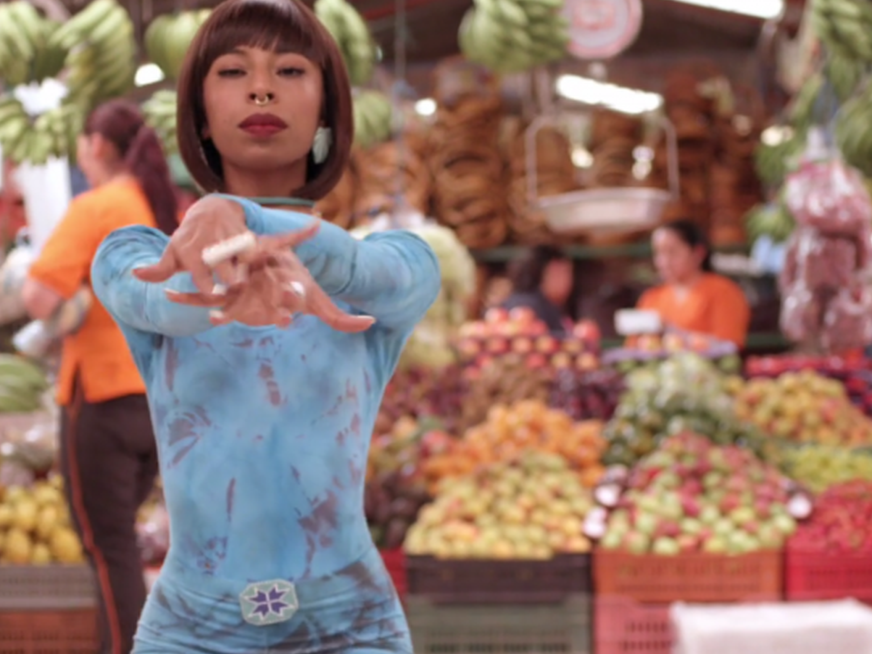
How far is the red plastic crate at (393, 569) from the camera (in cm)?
587.1
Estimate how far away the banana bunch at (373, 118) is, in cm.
659.8
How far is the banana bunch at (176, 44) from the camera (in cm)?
617.2
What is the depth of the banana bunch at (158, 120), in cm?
626.2
